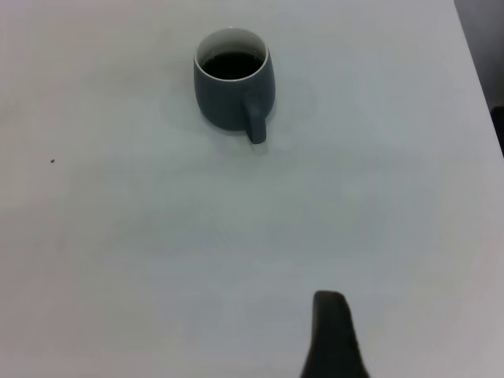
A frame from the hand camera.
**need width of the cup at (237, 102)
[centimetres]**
9.3 centimetres.

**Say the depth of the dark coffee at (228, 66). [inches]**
23.0 inches.

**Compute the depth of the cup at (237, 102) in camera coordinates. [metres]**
0.535 metres.

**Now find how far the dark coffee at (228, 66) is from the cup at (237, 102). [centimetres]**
7.4 centimetres.

